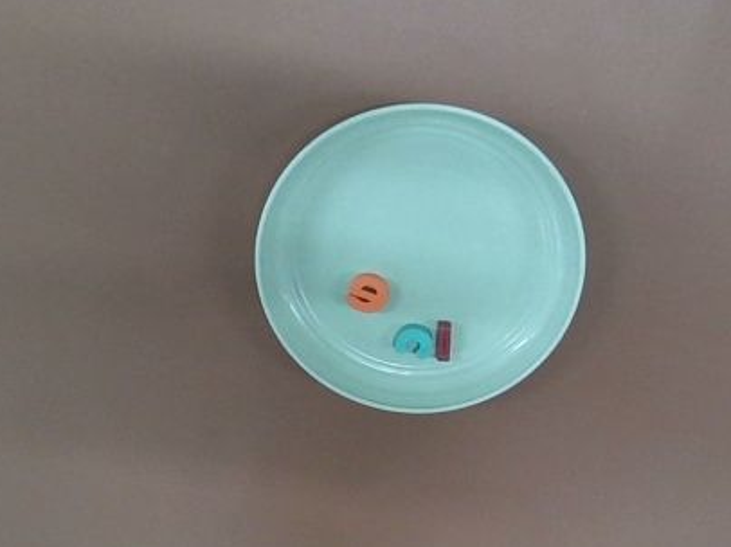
The real width of the plate is roughly 20 centimeters.
